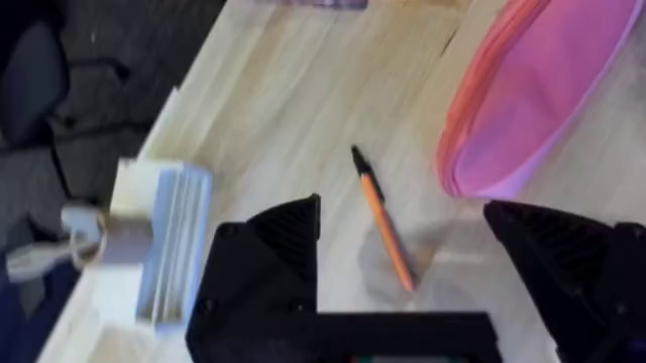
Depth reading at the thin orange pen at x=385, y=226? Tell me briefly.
About 354 mm from the camera.

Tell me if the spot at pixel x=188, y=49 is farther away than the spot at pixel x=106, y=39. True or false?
False

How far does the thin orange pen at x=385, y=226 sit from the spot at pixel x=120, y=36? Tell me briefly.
They're about 2282 mm apart.

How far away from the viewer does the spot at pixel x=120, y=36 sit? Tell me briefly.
That's 2085 mm.

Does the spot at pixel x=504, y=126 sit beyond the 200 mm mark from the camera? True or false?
True

